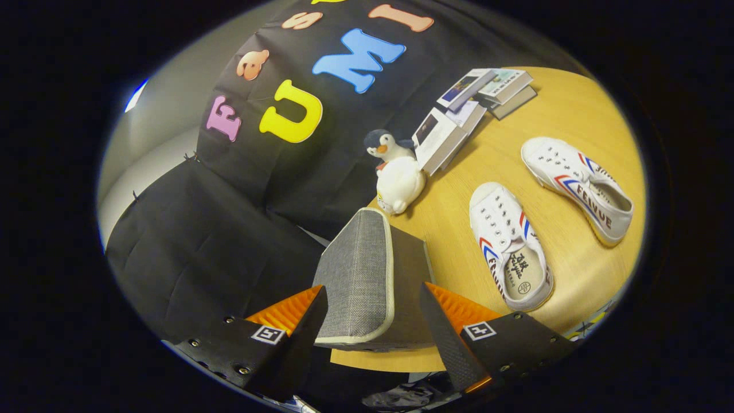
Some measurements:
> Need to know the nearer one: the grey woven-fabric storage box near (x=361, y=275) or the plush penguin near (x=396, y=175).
The grey woven-fabric storage box.
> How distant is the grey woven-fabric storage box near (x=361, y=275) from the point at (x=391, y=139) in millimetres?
508 millimeters.
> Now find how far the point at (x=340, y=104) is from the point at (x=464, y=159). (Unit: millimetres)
598 millimeters.
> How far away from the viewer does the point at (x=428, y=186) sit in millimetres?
505 millimeters.
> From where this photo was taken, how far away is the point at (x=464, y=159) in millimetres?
415 millimeters.
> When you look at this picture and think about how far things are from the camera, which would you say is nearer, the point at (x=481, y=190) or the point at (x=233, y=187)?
The point at (x=481, y=190).
